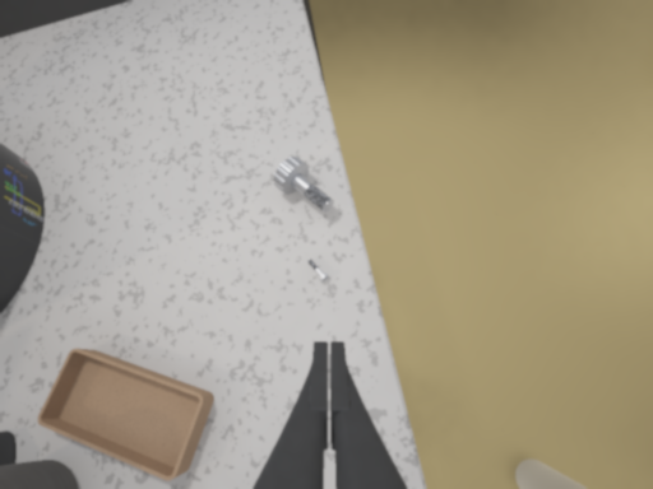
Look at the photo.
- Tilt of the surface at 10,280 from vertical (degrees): 5
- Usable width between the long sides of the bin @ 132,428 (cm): 5
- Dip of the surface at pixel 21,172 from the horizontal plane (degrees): 84
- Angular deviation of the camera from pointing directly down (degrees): 21
